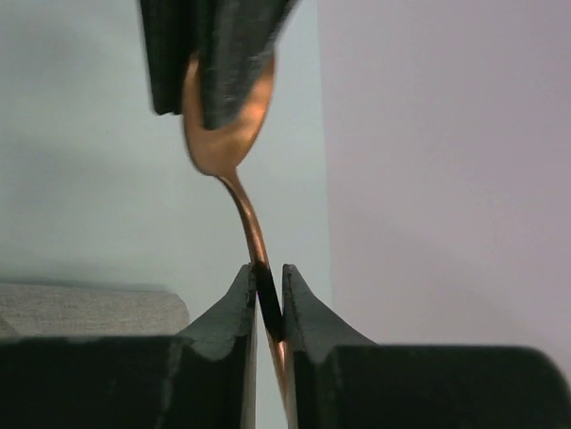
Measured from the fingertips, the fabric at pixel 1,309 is 6.1 in away.
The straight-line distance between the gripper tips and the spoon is 2.3 in.
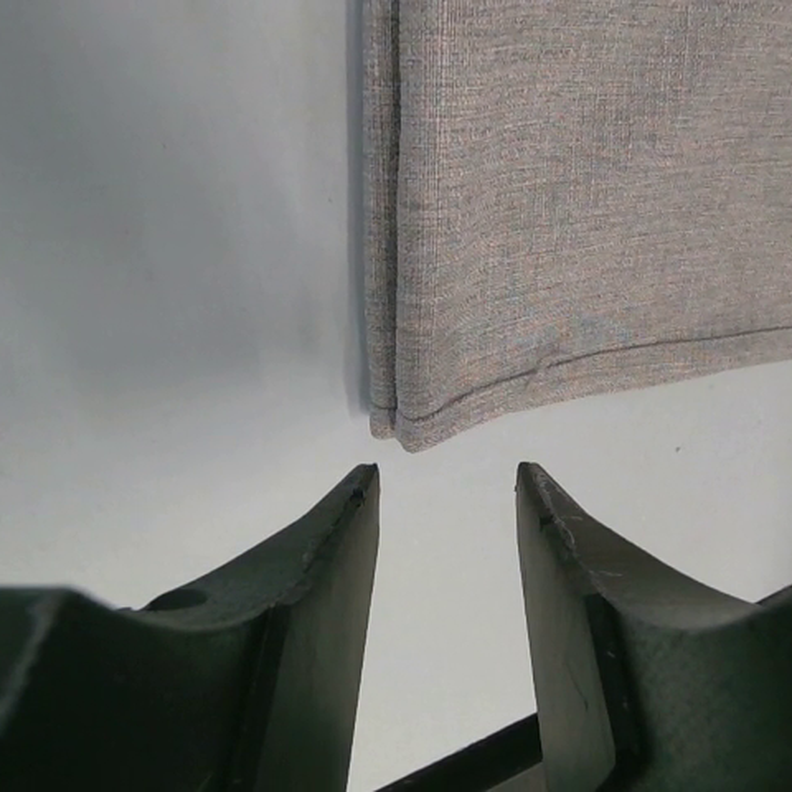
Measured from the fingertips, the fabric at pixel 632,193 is 4.0 in away.
